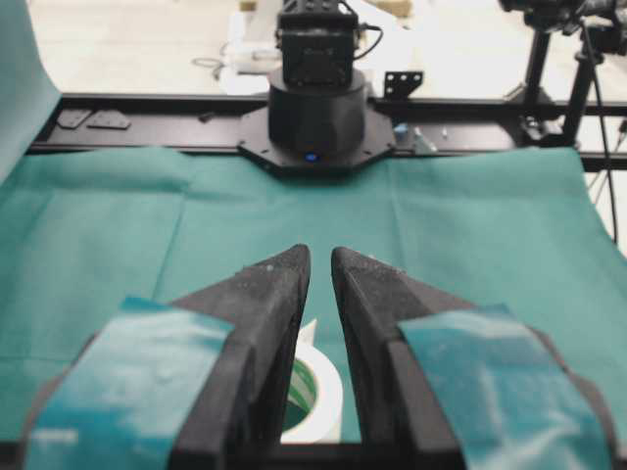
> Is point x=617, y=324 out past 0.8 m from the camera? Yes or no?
no
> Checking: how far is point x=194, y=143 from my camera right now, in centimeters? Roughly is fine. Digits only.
86
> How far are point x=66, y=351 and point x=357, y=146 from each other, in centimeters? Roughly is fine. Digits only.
44
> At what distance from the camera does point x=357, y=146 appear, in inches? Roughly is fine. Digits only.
31
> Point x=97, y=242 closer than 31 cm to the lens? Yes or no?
no
